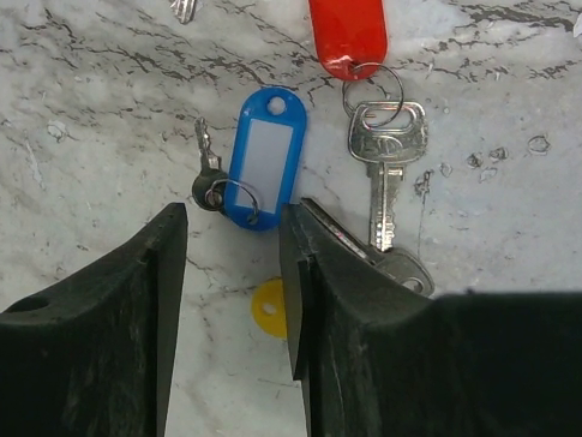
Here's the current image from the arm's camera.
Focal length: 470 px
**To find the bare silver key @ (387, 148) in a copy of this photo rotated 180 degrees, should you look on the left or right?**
left

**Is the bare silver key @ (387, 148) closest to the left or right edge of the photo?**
right

